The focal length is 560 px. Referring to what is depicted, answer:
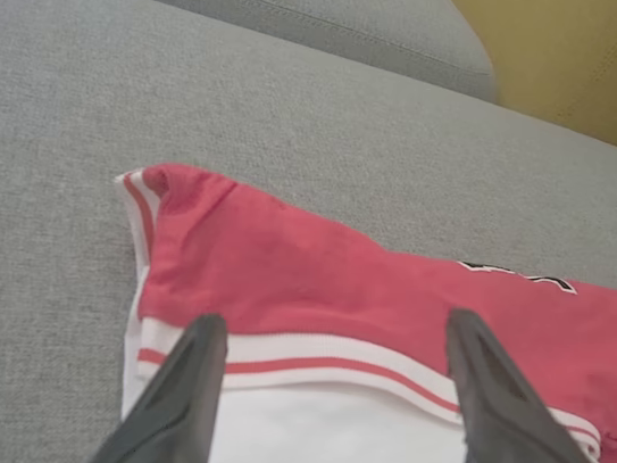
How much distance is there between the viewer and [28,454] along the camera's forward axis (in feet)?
0.461

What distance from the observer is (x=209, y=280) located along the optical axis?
0.608 feet

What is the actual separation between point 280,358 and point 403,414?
0.047m

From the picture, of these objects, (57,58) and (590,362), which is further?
(57,58)

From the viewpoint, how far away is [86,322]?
17.2 cm

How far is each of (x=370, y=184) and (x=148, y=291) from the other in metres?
0.143

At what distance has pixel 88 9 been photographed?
32.3 cm

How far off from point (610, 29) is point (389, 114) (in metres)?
0.432

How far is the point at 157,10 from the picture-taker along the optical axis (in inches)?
14.08

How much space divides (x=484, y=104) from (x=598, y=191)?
0.120 metres

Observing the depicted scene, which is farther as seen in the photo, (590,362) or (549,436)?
(590,362)

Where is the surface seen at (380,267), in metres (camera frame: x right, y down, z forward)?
(0.028, 0.014, 0.214)

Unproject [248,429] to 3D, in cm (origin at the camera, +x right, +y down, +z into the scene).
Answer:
(-1.8, 6.0, 16.5)

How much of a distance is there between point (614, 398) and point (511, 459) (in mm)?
184

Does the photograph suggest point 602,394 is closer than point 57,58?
Yes

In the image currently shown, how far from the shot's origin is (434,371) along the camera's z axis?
7.54 inches

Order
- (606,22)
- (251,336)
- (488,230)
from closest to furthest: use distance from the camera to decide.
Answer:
(251,336), (488,230), (606,22)

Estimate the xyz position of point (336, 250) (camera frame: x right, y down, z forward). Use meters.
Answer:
(0.011, 0.007, 0.205)

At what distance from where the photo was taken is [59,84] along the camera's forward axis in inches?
9.88

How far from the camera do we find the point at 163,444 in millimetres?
74

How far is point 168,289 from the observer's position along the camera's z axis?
0.176 m

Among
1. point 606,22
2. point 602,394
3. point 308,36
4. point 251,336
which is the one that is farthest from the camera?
point 606,22

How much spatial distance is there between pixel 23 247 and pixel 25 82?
0.096 m
